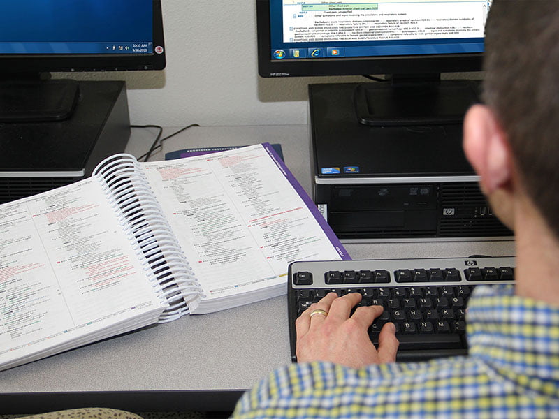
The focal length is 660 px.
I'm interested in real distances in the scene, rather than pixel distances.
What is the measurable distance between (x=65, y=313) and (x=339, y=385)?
420 mm

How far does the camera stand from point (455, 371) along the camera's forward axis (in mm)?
431

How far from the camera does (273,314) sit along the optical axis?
0.83m

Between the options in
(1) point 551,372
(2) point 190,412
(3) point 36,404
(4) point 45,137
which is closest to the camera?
(1) point 551,372

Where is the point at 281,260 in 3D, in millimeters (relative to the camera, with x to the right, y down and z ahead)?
(3, 68, 878)

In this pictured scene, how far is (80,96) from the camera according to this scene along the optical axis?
1167 mm

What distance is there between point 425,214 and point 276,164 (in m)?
0.25

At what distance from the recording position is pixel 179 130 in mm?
1291

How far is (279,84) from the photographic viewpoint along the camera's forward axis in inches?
50.7

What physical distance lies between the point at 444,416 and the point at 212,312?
0.46 metres

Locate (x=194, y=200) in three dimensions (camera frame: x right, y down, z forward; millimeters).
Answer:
(-125, -14, 966)

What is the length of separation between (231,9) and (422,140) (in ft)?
1.47

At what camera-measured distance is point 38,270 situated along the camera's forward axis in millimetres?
820

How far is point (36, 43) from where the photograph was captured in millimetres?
1037

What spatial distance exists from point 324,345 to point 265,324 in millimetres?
113

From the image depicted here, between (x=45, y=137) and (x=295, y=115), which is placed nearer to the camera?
(x=45, y=137)

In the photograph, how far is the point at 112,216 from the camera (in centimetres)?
89

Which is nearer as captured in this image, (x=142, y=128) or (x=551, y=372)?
(x=551, y=372)

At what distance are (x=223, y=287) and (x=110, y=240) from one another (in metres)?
0.16

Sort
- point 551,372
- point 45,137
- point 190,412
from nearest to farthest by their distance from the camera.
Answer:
point 551,372, point 45,137, point 190,412

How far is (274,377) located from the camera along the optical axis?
0.49 meters

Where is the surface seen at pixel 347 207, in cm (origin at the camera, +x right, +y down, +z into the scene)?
(10, 0, 95)

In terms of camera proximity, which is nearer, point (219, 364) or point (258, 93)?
point (219, 364)
